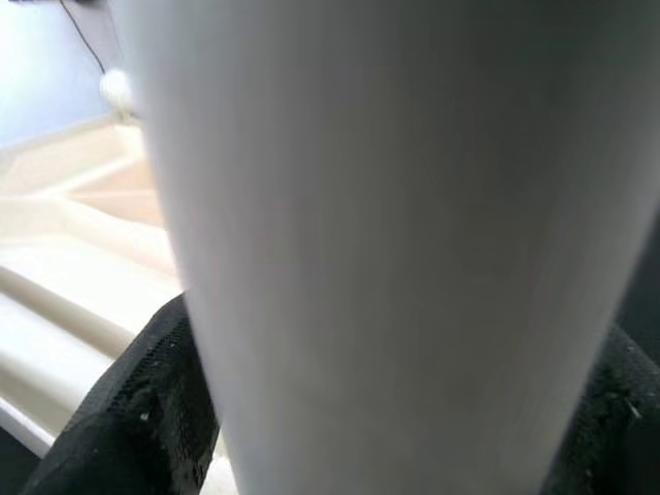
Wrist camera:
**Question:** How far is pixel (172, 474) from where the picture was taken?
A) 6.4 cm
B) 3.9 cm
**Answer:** A

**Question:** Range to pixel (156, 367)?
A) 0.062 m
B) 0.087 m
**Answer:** A

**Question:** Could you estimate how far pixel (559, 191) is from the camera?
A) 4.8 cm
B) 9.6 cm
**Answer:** A

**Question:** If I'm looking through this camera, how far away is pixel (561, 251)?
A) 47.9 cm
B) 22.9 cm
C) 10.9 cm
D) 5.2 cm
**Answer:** D

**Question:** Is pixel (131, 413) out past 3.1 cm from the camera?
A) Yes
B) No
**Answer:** A

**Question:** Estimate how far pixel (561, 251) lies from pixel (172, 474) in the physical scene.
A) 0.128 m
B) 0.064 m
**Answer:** B

